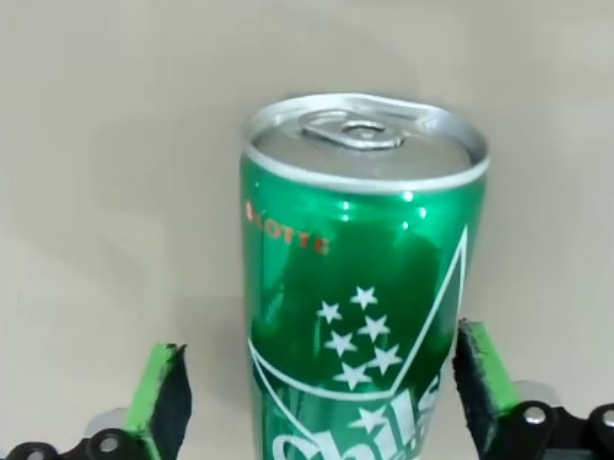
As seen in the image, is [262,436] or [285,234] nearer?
[285,234]

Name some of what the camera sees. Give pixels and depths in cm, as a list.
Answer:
- green can (359, 327): 10.5 cm

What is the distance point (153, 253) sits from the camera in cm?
16.2

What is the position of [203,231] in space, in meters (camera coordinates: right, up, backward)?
(-0.031, -0.001, -0.155)

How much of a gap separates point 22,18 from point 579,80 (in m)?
0.155

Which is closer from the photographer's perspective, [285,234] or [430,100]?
[285,234]

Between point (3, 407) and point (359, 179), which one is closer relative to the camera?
point (359, 179)

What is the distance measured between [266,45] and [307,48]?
10 millimetres

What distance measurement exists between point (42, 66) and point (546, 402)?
15.9cm

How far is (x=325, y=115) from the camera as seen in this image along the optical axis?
117mm

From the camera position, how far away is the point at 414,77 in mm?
124

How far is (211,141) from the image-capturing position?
140 millimetres

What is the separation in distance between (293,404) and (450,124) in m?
0.080

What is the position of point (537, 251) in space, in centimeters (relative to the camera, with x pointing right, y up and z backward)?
(6.8, -0.7, -14.3)

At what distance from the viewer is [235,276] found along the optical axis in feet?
0.531

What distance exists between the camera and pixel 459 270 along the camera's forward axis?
0.107m

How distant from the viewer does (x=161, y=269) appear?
0.539 ft

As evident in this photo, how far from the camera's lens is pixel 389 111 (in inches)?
5.05
